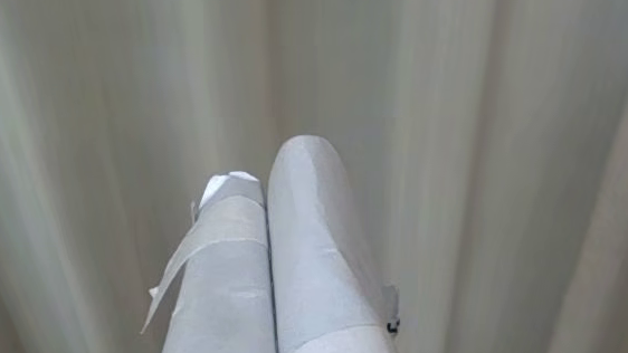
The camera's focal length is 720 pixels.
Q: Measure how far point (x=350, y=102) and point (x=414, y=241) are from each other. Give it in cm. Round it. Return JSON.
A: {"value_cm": 14}
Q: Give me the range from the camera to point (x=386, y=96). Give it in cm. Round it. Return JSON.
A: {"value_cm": 58}
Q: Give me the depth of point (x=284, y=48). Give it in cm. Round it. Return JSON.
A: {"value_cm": 55}
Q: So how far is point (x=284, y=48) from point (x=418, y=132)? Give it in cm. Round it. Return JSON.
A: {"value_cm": 12}
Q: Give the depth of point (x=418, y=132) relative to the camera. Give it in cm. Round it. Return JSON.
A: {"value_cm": 58}
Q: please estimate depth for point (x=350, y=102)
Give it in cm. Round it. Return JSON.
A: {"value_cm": 59}
